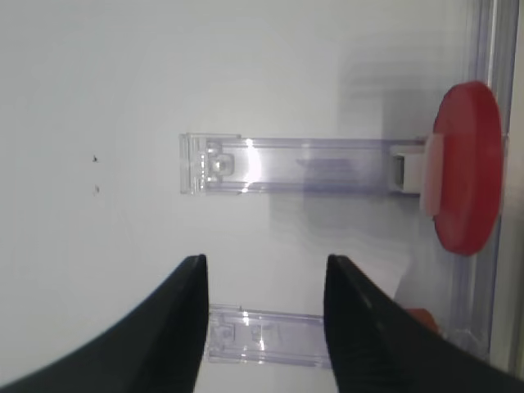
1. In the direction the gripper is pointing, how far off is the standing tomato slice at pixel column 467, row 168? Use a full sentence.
Along where the gripper points, the separation between its tips and the standing tomato slice at pixel column 467, row 168 is 4.9 cm.
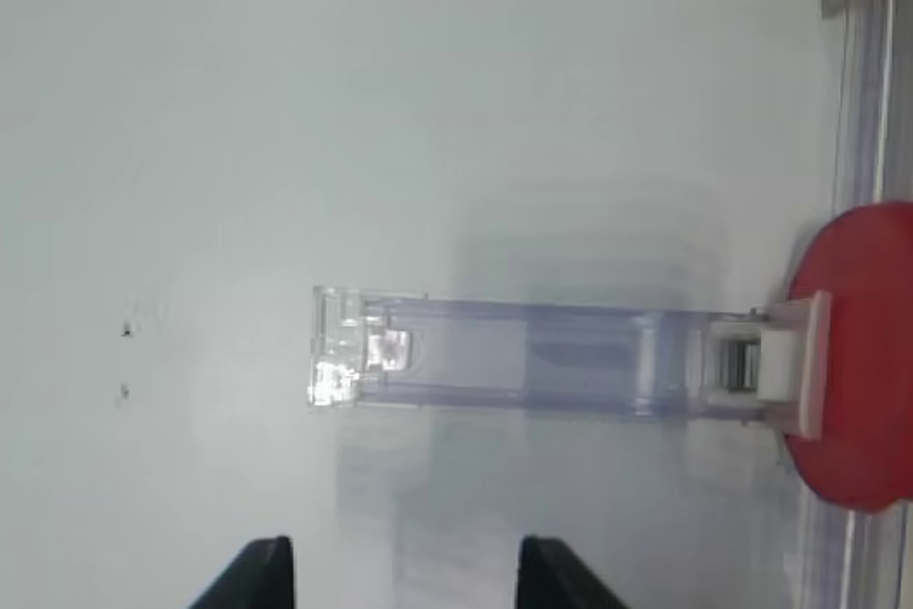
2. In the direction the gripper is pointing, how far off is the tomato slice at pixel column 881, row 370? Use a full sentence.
Along where the gripper points, the separation between its tips and the tomato slice at pixel column 881, row 370 is 8.8 cm.
